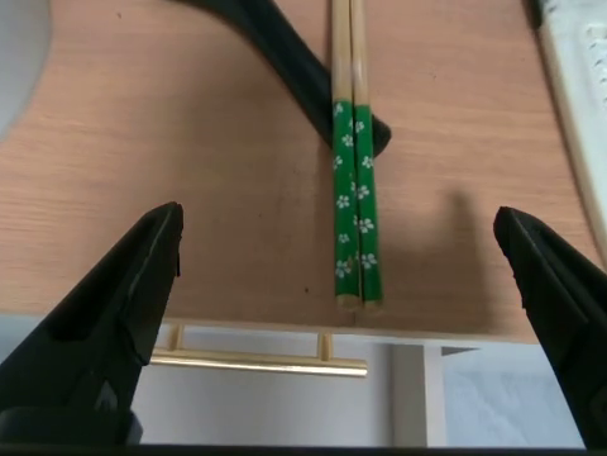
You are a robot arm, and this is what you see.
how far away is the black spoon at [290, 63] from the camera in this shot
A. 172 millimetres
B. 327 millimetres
A.
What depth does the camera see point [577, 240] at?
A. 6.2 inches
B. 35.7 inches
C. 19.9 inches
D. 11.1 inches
A.
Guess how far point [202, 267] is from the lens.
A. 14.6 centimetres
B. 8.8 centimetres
A.
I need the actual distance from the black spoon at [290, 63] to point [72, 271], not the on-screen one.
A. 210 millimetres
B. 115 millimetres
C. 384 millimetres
B.
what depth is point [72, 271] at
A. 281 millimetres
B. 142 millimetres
B.
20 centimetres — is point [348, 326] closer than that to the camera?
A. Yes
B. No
A.
